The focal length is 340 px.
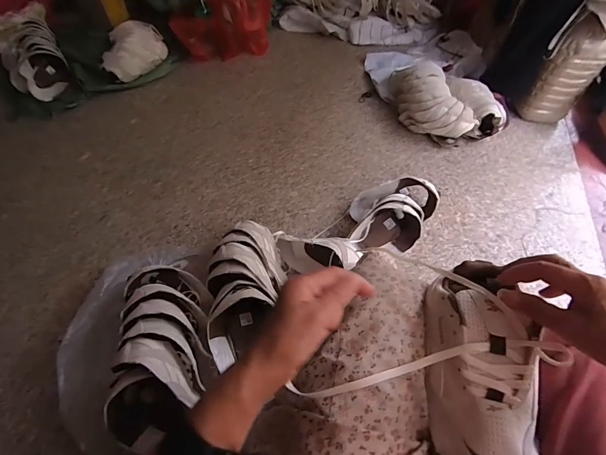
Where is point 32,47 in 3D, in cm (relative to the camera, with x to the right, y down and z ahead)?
(-103.9, -69.1, 131.3)

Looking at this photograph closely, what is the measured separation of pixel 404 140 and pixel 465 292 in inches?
36.02

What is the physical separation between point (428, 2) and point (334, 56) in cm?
49.4

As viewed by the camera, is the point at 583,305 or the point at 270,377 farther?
the point at 583,305

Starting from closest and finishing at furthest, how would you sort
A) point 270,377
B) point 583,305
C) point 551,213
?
point 270,377 → point 583,305 → point 551,213

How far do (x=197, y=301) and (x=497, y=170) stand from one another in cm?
100.8

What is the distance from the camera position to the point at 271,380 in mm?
271

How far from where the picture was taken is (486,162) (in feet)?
3.731

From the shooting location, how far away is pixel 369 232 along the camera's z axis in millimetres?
931

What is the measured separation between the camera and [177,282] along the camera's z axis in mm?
823

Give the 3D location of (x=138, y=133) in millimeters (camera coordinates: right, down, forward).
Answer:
(-547, -313, 1138)

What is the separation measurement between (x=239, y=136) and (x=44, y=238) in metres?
0.674

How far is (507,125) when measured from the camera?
1229 mm

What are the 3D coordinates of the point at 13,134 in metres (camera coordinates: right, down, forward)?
(-1.032, -0.330, 1.220)

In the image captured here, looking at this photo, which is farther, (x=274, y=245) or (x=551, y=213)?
(x=551, y=213)

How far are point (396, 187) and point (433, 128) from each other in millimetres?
319

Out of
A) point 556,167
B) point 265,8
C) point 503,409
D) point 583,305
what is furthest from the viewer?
point 265,8

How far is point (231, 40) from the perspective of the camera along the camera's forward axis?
57.00 inches

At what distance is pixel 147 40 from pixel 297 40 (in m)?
0.677

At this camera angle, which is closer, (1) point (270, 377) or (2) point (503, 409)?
(1) point (270, 377)

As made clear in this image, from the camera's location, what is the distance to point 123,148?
3.615ft

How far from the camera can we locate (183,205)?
1033 mm

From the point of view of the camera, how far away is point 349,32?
159.8cm
